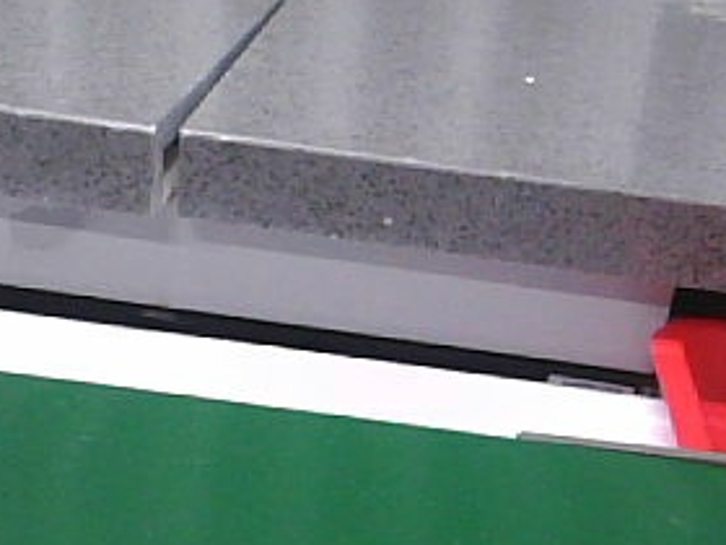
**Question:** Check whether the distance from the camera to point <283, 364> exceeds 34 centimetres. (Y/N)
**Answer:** Y.

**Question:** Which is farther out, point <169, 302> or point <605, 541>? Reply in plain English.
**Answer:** Given point <169, 302> and point <605, 541>, the farther one from the lens is point <169, 302>.

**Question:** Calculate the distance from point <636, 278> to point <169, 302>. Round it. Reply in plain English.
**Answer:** Between point <636, 278> and point <169, 302>, the distance is 21 centimetres.

